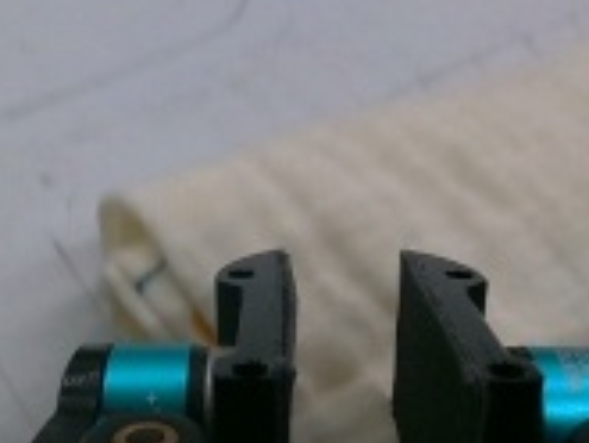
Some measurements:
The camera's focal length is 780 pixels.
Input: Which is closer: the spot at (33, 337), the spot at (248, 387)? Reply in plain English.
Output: Looking at the spot at (33, 337) and the spot at (248, 387), what sits nearer the lens is the spot at (248, 387).
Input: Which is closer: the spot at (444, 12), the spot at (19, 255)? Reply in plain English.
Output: Looking at the spot at (444, 12) and the spot at (19, 255), what sits nearer the lens is the spot at (19, 255).
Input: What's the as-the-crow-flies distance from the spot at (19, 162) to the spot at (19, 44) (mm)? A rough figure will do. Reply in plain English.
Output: A string stretched from the spot at (19, 162) to the spot at (19, 44) would measure 33 mm.
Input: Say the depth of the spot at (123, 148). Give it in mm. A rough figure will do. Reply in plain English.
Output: From where the picture was taken, the spot at (123, 148) is about 160 mm away.
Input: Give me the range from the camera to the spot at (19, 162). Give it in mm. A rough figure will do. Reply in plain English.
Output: The spot at (19, 162) appears at a camera distance of 152 mm.
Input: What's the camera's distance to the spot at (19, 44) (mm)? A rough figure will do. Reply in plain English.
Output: The range from the camera to the spot at (19, 44) is 170 mm.
